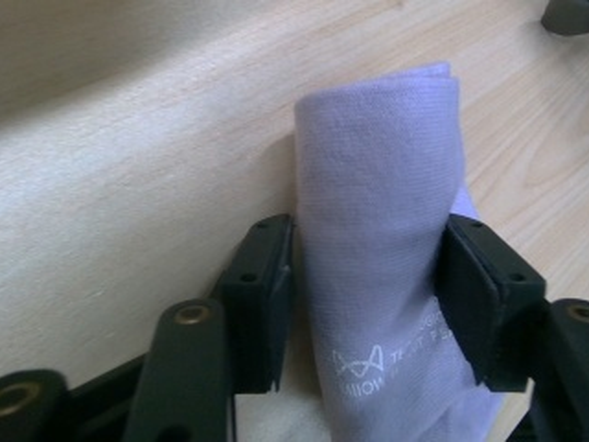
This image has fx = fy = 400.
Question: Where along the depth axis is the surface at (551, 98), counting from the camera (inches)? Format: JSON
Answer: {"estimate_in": 6.0}

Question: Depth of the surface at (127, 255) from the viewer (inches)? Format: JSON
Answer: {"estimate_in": 3.8}

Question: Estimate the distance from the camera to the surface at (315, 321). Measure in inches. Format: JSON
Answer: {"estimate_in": 3.5}

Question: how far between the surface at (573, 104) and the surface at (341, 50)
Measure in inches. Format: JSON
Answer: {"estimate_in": 4.4}

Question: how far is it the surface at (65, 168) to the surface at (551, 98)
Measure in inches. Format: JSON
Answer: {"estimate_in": 6.7}

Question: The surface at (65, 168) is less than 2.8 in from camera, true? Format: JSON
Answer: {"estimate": false}

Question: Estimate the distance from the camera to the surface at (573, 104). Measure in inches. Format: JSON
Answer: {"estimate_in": 6.3}

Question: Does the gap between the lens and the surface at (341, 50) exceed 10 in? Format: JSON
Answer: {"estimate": false}

